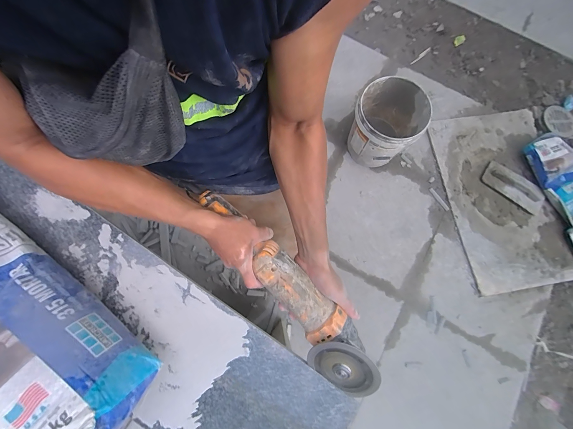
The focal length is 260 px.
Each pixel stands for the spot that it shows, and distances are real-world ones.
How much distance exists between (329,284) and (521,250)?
1243mm

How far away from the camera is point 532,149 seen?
1.22 m

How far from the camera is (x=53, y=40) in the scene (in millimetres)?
177

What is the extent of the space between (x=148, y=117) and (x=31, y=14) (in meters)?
0.09

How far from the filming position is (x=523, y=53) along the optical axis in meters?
1.53

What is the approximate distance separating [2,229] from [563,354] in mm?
1879

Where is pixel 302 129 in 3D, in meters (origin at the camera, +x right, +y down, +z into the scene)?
(0.022, -0.120, 0.362)

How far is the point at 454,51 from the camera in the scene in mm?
1506

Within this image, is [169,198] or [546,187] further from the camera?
[546,187]

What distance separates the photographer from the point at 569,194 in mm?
1164

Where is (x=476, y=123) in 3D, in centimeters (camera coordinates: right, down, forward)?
(98.6, -47.5, 134.8)

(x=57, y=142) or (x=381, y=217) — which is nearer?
(x=57, y=142)

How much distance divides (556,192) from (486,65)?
79.3 centimetres

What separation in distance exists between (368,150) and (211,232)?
97.5cm

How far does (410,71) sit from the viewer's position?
1.47 metres

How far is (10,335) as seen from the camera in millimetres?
297

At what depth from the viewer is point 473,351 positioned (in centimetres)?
110.1

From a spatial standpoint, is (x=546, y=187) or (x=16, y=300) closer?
(x=16, y=300)

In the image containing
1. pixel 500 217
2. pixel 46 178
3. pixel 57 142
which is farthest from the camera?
pixel 500 217

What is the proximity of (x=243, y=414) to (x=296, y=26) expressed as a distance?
1.630ft

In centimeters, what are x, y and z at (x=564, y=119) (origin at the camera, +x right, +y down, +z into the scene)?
(145.9, -50.2, 137.0)

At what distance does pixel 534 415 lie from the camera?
107.9 cm

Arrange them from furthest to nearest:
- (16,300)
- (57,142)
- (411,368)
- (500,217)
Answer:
(500,217)
(411,368)
(16,300)
(57,142)
